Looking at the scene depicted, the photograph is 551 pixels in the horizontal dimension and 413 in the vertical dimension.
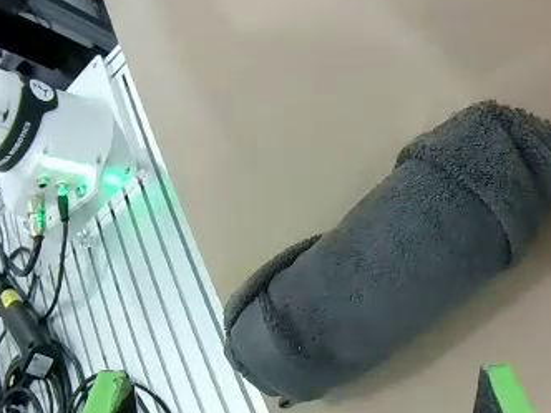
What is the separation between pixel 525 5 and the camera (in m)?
0.343

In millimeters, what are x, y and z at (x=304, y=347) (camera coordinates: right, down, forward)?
(14, 72, 299)

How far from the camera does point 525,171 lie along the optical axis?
0.257 metres

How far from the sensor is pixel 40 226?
75.5 centimetres

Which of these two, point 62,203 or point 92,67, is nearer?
point 62,203

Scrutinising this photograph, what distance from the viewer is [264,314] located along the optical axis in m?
0.309

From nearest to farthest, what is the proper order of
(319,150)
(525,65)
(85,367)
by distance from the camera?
(525,65), (319,150), (85,367)

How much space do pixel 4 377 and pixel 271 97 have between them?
620 mm

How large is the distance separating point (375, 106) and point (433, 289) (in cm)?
15.5

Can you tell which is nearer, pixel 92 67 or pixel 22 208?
pixel 22 208

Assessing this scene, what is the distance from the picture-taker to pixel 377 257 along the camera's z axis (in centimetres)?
28.6

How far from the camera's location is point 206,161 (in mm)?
474

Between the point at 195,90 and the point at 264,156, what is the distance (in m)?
0.108

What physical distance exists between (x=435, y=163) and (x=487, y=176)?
0.027 m

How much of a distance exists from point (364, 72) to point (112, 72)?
1.755 ft

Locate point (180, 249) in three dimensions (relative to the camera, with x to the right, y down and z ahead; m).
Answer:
(-0.108, 0.048, 0.673)

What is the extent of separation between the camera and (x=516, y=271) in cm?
31.0

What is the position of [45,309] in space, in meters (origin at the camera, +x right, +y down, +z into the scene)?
(-0.332, 0.144, 0.813)

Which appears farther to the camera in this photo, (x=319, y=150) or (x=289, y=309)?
(x=319, y=150)

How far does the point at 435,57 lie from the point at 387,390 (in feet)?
0.697

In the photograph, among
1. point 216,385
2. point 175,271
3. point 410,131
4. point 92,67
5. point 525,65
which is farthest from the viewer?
point 92,67

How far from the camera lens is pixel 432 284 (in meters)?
0.277

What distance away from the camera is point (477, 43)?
35.7cm
